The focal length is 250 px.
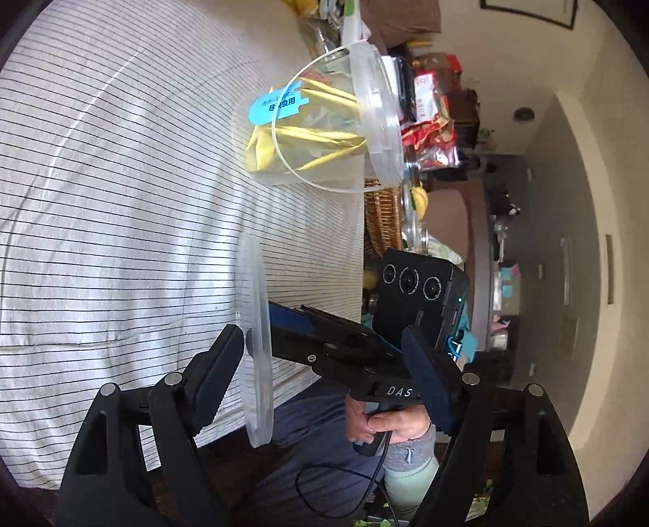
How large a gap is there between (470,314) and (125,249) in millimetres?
2217

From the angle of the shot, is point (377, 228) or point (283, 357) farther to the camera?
point (377, 228)

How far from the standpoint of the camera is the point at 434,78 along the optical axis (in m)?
0.514

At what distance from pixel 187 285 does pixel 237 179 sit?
8.7cm

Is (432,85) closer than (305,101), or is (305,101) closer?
(305,101)

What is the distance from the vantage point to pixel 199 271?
14.2 centimetres

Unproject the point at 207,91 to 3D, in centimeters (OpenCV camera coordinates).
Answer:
(-8.0, -11.9, 13.3)

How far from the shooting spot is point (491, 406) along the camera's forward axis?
5.4 centimetres

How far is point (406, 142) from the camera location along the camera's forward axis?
48.9 cm

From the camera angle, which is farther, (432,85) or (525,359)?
(525,359)

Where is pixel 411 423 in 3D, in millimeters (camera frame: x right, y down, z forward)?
(74, 134, 167)

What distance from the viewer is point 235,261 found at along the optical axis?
17.0 cm

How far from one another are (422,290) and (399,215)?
27.8cm

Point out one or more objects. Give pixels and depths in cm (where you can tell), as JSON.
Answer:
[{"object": "wicker basket", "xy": [381, 219], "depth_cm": 46.6}, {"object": "blue label", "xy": [276, 103], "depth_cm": 13.7}, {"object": "clear plastic tub", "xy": [324, 121]}, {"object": "clear round plastic lid", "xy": [255, 348]}]

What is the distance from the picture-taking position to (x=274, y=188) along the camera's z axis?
217mm

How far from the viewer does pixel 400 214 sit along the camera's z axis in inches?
17.64

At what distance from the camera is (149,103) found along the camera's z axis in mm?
95

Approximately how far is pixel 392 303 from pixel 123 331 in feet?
0.687
